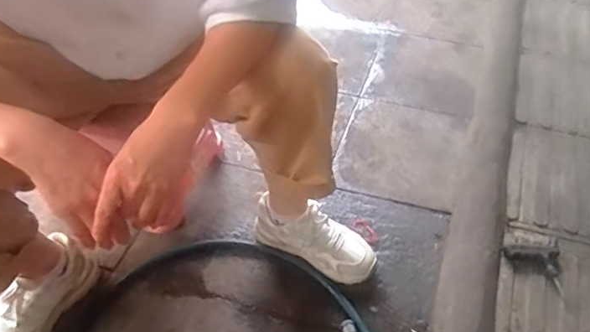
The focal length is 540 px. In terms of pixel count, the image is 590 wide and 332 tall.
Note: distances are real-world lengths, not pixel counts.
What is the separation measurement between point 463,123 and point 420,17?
1.407ft

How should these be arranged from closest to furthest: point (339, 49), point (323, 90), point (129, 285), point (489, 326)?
point (323, 90)
point (489, 326)
point (129, 285)
point (339, 49)

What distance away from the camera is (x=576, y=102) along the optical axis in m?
1.20

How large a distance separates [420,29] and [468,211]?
2.044ft

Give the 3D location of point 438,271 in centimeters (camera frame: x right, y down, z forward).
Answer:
(25.8, 18.8, 93.3)

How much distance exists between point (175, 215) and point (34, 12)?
458 millimetres

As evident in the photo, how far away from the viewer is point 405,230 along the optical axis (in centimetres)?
100.3

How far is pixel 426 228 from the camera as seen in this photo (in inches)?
39.27

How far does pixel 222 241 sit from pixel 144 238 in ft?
0.45

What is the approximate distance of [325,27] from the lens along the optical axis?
4.812 feet

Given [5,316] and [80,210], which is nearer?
[80,210]

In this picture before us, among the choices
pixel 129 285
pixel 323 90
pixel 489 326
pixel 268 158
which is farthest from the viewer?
pixel 129 285

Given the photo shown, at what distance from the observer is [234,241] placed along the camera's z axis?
101.4cm

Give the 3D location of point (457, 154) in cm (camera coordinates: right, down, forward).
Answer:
(34.5, -2.4, 110.9)

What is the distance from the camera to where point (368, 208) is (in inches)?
41.26

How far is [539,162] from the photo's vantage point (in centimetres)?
108.7

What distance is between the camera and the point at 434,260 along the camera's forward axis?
949 millimetres

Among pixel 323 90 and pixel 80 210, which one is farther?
pixel 323 90

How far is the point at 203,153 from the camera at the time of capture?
3.478ft

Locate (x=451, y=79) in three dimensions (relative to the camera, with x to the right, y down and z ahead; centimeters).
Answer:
(38.5, -21.2, 129.2)

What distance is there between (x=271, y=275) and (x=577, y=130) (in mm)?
743

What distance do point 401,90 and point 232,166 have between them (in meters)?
0.44
